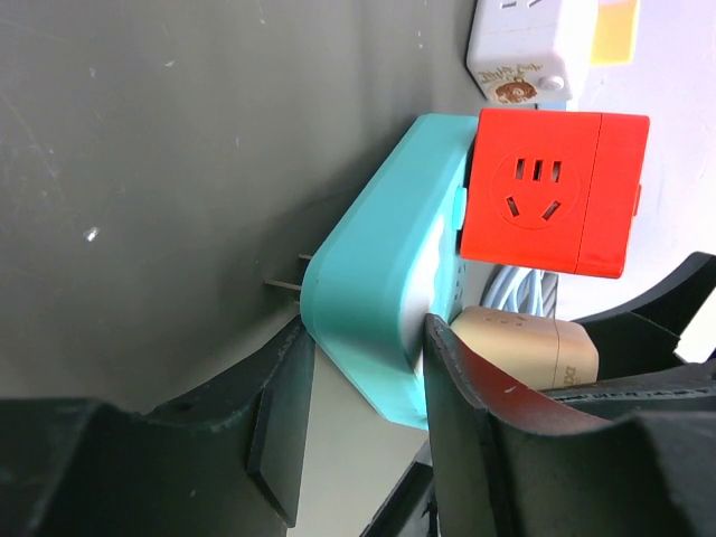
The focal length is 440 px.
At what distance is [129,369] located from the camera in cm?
10.9

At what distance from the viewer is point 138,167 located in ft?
0.336

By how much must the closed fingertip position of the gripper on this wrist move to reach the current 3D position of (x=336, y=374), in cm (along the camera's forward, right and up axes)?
(3.9, -1.3, -2.6)

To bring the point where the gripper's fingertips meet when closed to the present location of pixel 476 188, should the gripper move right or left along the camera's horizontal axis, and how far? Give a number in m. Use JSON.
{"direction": "right", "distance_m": 0.041}

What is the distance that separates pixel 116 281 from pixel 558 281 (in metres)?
0.614

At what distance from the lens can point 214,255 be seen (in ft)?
0.410

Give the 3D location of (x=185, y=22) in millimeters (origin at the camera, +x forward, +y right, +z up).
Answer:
(107, -44, 61)

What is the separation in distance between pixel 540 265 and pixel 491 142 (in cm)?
4.9

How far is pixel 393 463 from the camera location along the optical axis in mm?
253

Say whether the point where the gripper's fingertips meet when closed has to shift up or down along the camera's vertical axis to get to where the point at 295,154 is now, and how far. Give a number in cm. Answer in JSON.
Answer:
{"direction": "up", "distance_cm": 5.7}

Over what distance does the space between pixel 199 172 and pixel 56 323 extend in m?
0.050

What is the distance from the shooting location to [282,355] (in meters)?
0.105

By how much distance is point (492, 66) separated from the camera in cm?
23.9

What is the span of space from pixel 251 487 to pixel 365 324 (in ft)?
0.200

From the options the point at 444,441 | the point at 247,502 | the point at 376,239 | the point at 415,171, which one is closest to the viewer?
the point at 247,502

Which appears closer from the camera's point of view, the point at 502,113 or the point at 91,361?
the point at 91,361

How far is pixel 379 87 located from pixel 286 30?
0.056 m

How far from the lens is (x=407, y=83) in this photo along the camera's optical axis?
199mm

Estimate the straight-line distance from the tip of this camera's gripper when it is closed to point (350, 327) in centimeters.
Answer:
2.4

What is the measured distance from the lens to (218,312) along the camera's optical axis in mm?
130

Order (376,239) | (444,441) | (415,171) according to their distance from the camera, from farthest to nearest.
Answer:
(415,171) > (376,239) > (444,441)

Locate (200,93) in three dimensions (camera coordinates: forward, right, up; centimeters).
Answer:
(11.3, -4.3, 4.6)

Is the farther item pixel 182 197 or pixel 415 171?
pixel 415 171

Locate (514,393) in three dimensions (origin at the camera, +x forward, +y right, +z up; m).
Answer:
(0.081, 0.028, -0.023)

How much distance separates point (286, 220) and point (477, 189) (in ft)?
0.234

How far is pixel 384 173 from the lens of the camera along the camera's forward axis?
16.2cm

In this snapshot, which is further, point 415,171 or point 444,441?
point 415,171
